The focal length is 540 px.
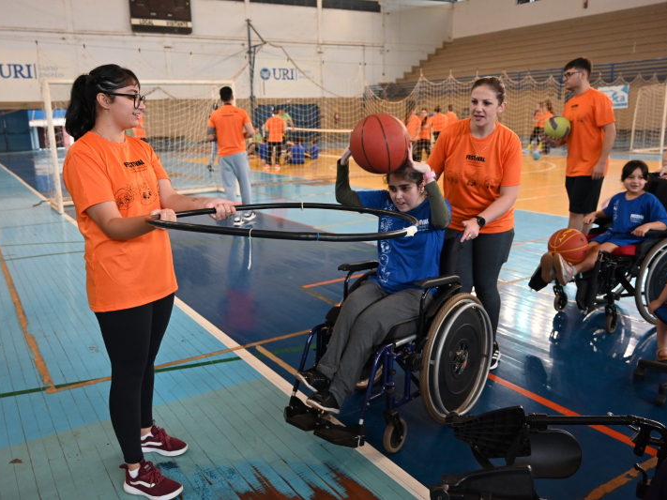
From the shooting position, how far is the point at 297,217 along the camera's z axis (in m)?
7.68

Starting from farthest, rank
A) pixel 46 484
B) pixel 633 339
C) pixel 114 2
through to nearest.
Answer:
pixel 114 2, pixel 633 339, pixel 46 484

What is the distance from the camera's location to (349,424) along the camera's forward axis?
8.29 feet

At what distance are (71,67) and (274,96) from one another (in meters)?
7.50

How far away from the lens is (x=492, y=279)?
290 cm

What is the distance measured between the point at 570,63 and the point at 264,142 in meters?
12.1

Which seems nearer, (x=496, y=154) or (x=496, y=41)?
(x=496, y=154)

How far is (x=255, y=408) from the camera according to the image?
8.80ft

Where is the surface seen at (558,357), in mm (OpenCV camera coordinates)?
(1352, 648, 3248)

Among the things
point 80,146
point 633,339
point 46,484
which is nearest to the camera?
point 80,146

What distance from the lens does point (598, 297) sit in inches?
160

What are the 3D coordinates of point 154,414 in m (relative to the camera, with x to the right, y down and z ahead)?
(-0.89, 0.81, 2.63)

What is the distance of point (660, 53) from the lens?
17.6 metres

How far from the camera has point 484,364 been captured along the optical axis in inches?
106

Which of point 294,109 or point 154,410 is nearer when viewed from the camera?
point 154,410

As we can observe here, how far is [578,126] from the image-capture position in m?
4.23

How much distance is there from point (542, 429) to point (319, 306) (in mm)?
2543

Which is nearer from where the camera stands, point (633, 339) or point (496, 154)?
point (496, 154)

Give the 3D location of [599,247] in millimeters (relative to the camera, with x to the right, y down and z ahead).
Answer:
(1855, -20, 3774)

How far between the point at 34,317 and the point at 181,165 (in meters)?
11.5

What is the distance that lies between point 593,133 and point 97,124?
3.68 metres

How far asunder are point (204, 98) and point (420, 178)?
58.5 feet

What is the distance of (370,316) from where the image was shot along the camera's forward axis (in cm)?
225
